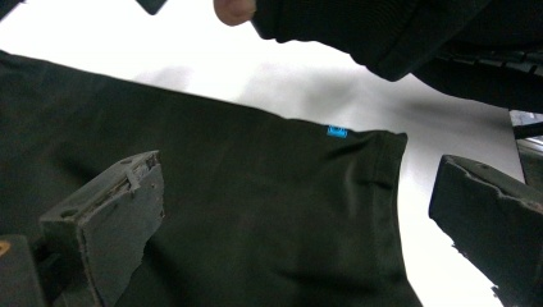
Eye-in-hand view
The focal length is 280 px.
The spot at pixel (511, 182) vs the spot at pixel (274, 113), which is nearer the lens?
spot at pixel (511, 182)
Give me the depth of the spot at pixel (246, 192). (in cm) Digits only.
17.5
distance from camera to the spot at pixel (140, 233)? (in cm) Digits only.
7.7
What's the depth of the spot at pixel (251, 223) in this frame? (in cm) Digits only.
16.3
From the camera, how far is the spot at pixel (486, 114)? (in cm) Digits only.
23.9
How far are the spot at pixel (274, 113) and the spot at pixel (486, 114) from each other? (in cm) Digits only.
18.5
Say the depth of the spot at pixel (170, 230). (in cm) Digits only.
15.8
